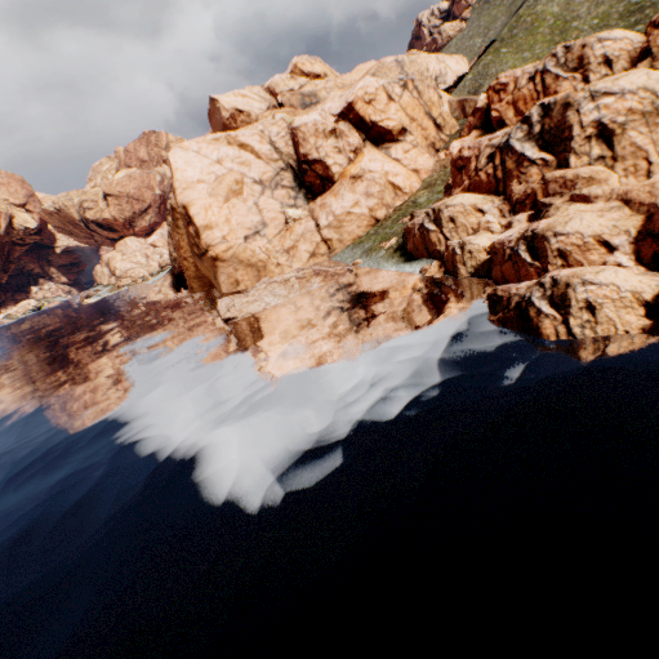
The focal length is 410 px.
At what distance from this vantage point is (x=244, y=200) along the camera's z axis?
2237 inches

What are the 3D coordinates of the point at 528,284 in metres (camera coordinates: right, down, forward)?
(9.45, -2.17, 19.04)

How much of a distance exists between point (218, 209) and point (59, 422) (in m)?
34.8

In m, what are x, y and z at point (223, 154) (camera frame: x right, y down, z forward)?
(-14.85, -24.84, 57.77)

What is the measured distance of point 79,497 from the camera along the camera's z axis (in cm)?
1772

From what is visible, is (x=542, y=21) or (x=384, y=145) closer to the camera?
(x=384, y=145)

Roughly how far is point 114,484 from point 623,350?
20.4 meters

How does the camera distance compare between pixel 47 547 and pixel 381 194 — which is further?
pixel 381 194

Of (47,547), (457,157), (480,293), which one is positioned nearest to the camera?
(47,547)

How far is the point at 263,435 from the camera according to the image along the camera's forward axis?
683 inches

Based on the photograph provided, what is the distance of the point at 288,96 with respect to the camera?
64427 millimetres

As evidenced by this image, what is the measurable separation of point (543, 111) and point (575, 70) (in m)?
25.6

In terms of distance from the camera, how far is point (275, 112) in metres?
64.2

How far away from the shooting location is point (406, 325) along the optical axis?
23.0m

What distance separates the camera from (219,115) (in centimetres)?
6796

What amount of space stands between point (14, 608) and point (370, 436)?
1165 centimetres

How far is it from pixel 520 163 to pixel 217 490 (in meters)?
27.3

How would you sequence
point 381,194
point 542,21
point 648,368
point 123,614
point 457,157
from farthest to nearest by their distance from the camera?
point 542,21
point 381,194
point 457,157
point 648,368
point 123,614

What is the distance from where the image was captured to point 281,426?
689 inches

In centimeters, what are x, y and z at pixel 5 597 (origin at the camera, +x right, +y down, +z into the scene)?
(-985, 815, 1364)

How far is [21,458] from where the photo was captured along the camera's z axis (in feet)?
77.1

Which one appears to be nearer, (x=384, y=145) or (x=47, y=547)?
(x=47, y=547)

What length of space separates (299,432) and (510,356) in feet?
29.5
